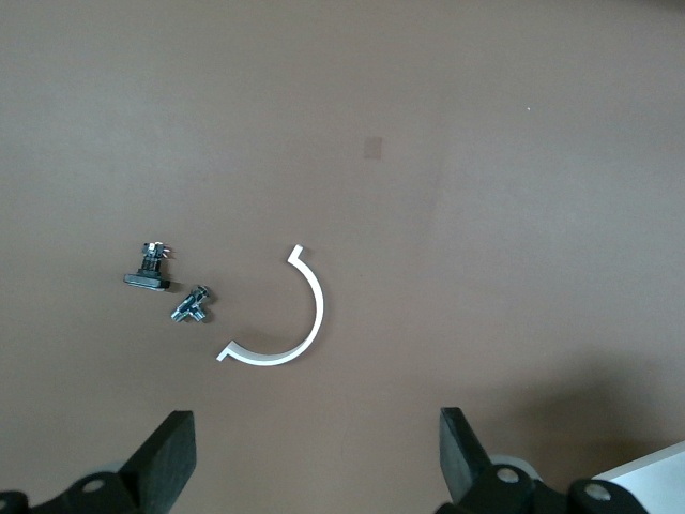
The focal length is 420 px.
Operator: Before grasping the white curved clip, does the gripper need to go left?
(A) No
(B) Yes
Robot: B
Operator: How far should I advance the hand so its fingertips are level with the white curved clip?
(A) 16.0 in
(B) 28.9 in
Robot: A
